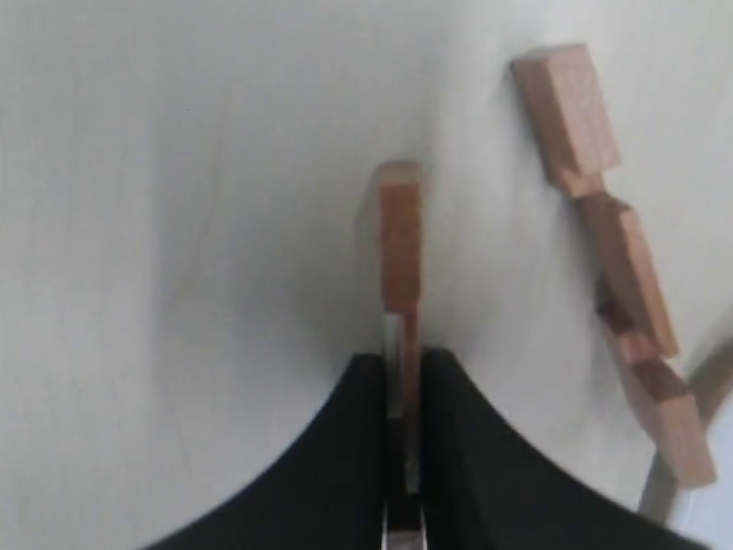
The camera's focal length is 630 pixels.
Operator: Could you tell me how far apart pixel (218, 256) and pixel (24, 42) really are in metres?
Robot: 0.048
Operator: How far is pixel (120, 67) from where the picture was taken in metres?
Robot: 0.109
Operator: Guess how far pixel (378, 403) is from the lens. Measure in metres.
Robot: 0.097
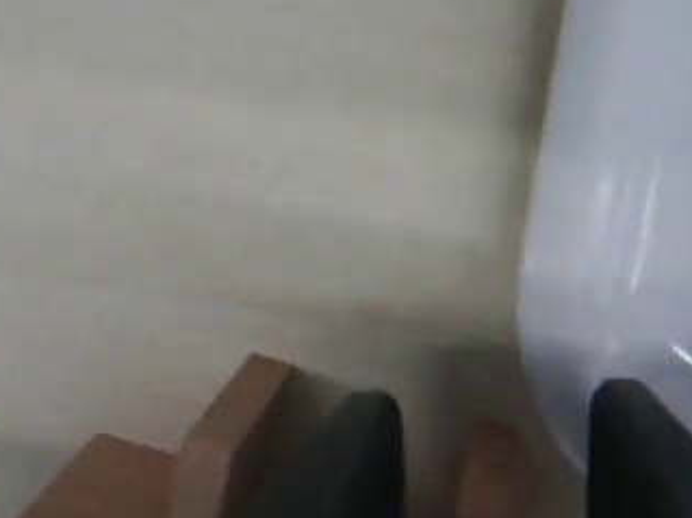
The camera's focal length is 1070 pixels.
Operator: Could you tell me how far apart pixel (48, 473) and pixel (649, 141) really are in metres?
Robot: 0.094
Operator: How far is pixel (183, 480) from where the picture was taken in metres?
Robot: 0.130
Operator: Guess how far pixel (649, 141) is from the lens. Measure in metres.
Robot: 0.124
